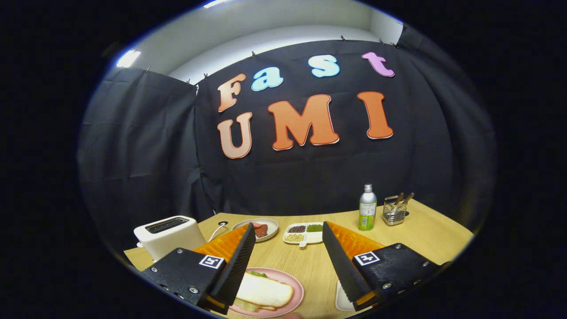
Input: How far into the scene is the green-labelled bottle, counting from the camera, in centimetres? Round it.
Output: 39
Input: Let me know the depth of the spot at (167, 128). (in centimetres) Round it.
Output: 83
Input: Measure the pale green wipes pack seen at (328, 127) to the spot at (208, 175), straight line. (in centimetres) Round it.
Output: Can't see any pale green wipes pack.
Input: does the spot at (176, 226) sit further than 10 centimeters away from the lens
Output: Yep.
